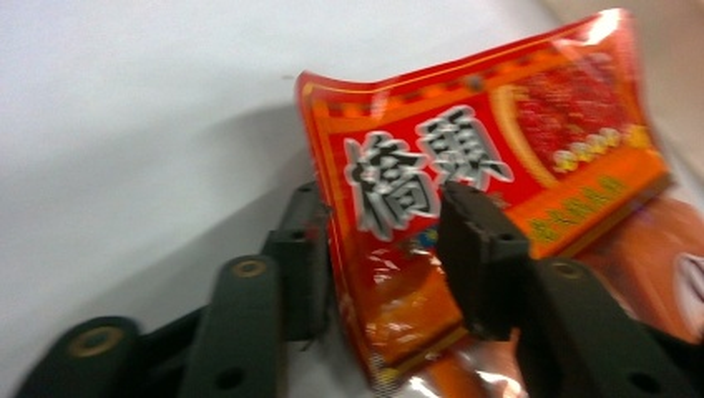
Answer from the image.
1. Can you measure the red snack packet at pixel (498, 131) to the surface at (153, 113)?
a: 11.8 centimetres
b: 16.7 centimetres
a
2. If I'm looking through this camera, how far away is the red snack packet at pixel (498, 131)?
a: 31.6 centimetres
b: 13.5 centimetres
c: 48.2 centimetres
d: 20.7 centimetres
b
3. Identify the one closer to the camera: the surface at (402, 199) or the surface at (294, 29).
a: the surface at (402, 199)
b: the surface at (294, 29)
a
4. Please tell me the depth of the surface at (238, 118) as seen from the camera.
a: 11.7 centimetres
b: 7.6 centimetres
c: 17.9 centimetres
a
